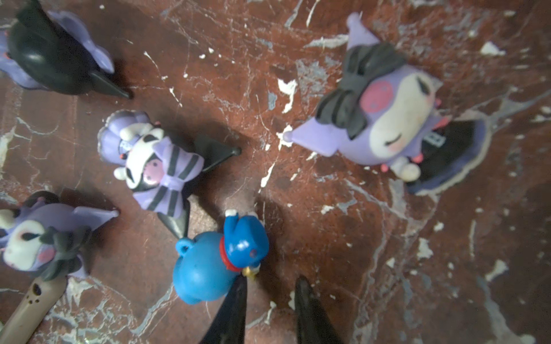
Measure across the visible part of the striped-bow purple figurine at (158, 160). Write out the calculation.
Physical size ≈ 5.4 cm
Edges: (105, 125), (195, 184)
Size in the image = √((195 - 105)² + (184 - 125)²) = 108 px
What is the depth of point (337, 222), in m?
0.098
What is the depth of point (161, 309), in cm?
12.1
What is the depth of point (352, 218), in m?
0.097
